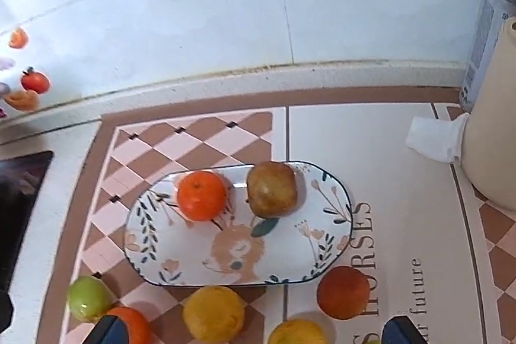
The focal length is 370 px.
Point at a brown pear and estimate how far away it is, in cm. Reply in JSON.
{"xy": [270, 188], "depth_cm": 39.6}
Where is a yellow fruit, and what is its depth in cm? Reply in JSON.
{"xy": [213, 314], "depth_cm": 34.8}
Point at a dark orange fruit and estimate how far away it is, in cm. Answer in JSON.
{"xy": [344, 291], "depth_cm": 34.2}
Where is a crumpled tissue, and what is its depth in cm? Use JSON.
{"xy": [435, 138], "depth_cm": 45.1}
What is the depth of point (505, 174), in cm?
35.7
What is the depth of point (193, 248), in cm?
44.1
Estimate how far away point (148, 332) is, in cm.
38.1
